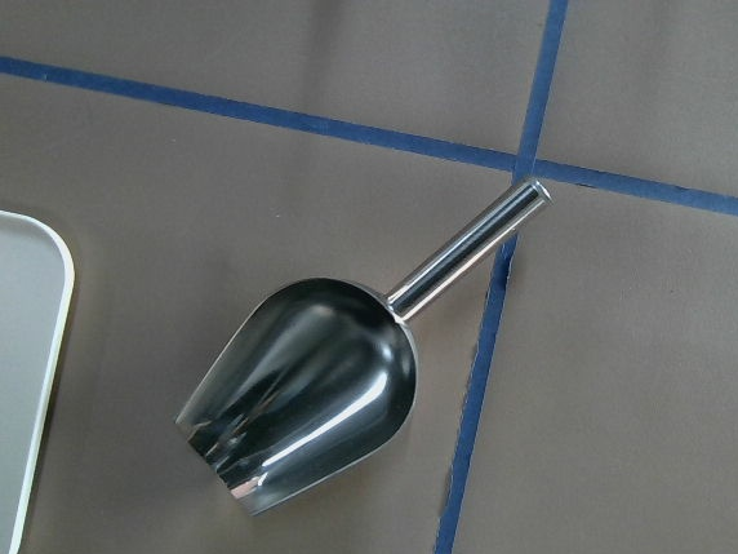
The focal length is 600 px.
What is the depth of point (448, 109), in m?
0.34
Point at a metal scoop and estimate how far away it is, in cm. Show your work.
Position in the image: (311, 386)
Edges: (220, 476), (496, 199)
Size in pixels = sqrt((496 - 220)**2 + (476 - 199)**2) = 391 px
True size ~ 21.7 cm
Depth = focal length * true size / size in pixels = 600 * 21.7 / 391 = 33.3 cm
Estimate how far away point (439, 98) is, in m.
0.34
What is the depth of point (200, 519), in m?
0.35
